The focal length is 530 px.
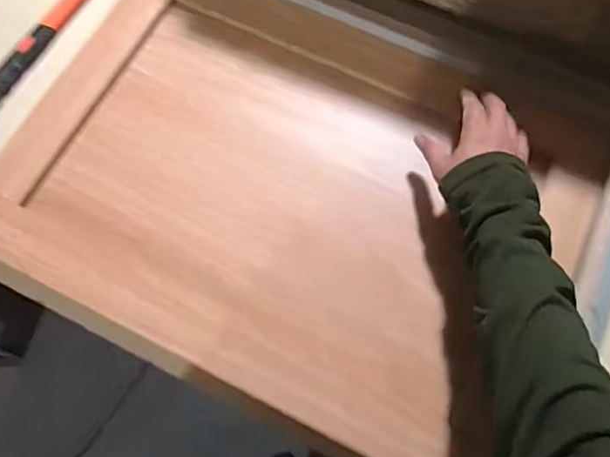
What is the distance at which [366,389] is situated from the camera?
524 millimetres

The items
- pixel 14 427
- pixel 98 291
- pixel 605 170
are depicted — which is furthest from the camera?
pixel 14 427

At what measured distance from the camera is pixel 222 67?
58.8 cm

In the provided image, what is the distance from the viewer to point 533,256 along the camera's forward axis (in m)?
0.385

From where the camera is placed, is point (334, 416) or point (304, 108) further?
point (304, 108)

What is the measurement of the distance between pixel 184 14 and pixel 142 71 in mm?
84

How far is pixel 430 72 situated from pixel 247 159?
228 mm

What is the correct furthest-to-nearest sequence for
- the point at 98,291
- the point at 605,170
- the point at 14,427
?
the point at 14,427 > the point at 98,291 > the point at 605,170

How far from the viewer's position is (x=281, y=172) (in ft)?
1.869

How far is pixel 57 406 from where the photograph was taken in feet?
4.327

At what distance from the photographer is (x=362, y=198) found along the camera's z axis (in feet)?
1.845

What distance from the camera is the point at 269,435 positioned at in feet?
4.285

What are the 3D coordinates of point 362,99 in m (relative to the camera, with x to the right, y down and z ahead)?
(0.065, -0.146, 0.582)

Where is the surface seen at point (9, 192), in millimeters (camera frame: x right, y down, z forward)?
(-298, -41, 580)

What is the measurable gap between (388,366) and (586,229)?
23.7 centimetres

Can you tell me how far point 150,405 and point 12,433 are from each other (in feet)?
0.926

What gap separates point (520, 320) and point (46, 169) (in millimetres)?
491

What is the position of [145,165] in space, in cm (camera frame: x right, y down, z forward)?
(-16.7, -7.0, 58.8)

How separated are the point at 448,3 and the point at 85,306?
49.7 centimetres

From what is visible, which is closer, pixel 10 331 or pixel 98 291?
pixel 98 291

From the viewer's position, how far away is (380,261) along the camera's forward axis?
553 millimetres

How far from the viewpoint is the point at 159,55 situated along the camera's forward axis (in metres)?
0.608
